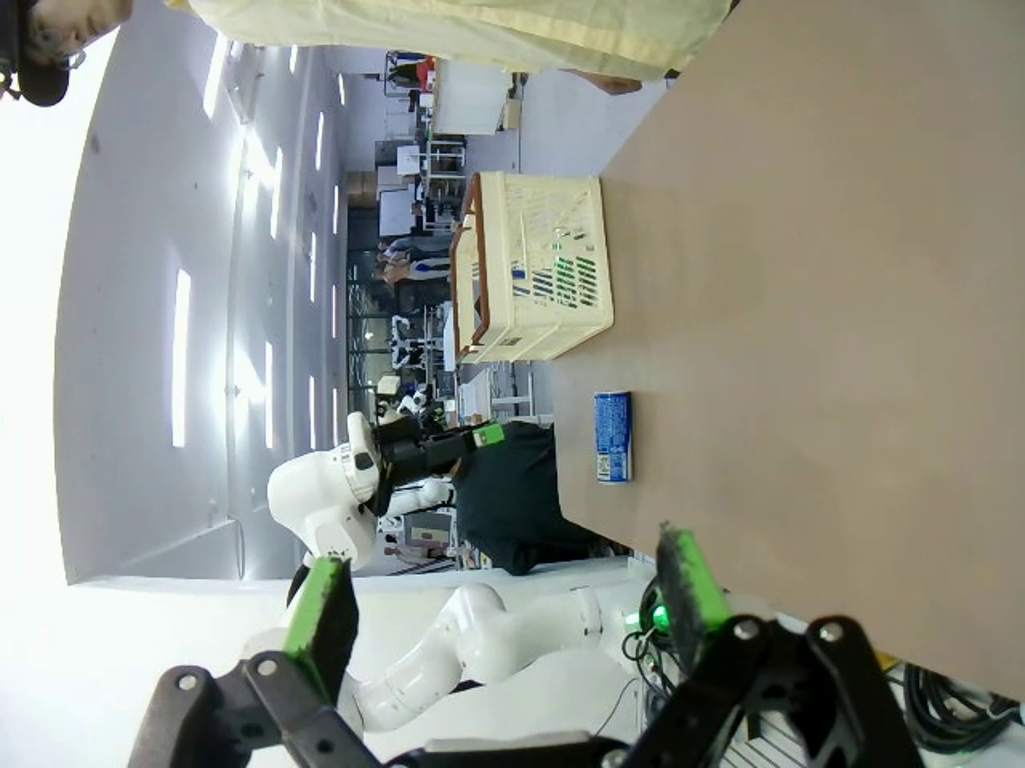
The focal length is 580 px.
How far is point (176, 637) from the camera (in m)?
1.641
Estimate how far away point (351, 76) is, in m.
5.209
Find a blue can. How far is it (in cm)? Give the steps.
Pixel: (612, 437)
Edges: (613, 392), (613, 482)
Span in pixels = 482 - 392 = 90 px
Physical span ≈ 13.1 cm
Distance = focal length × physical span / span in pixels = 580 × 13.1 / 90 = 84.4 cm
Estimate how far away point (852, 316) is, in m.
0.390
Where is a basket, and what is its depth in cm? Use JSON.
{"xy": [538, 266], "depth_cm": 85.4}
